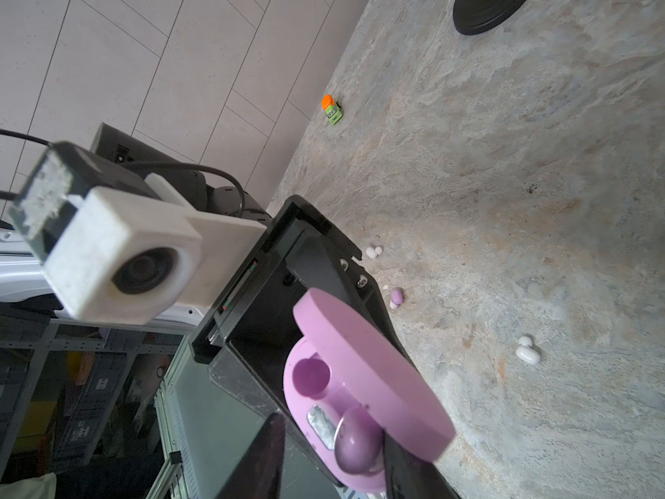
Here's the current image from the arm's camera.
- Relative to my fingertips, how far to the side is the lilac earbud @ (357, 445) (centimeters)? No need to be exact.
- 1 cm to the right
